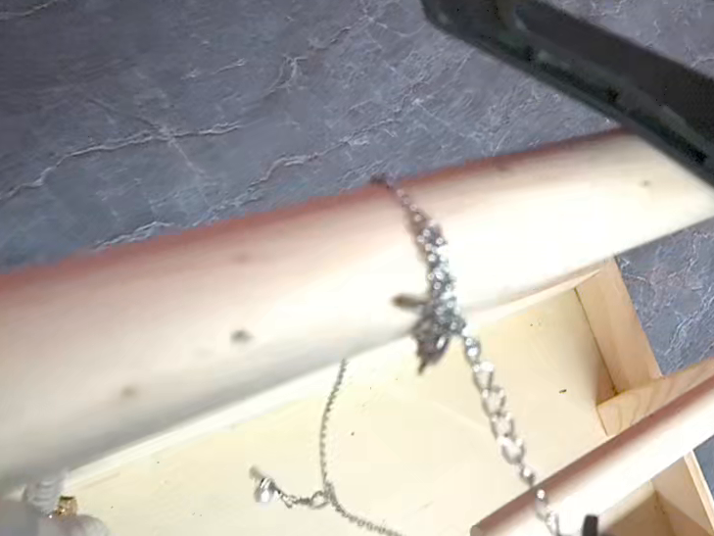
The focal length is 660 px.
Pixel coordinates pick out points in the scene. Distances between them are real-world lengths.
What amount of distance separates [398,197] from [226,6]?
1.045ft

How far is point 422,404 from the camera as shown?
1.069ft

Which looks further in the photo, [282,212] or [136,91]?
[136,91]

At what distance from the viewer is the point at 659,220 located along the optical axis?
0.089 metres

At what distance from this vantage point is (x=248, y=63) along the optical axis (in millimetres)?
362

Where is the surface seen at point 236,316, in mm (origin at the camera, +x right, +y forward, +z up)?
(-10, 72, -4)

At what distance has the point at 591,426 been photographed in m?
0.338

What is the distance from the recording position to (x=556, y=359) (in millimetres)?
344

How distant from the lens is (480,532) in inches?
6.85

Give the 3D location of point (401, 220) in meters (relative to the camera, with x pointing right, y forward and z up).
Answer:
(0.005, 0.078, 0.005)

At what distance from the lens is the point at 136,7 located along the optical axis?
1.175 ft

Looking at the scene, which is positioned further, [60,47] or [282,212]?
[60,47]

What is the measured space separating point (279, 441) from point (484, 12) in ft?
0.815

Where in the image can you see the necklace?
[442, 293]

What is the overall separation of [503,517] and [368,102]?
9.65 inches

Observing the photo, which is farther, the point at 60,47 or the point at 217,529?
the point at 60,47

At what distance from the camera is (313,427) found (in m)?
0.315

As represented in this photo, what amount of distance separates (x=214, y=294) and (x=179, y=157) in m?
0.281
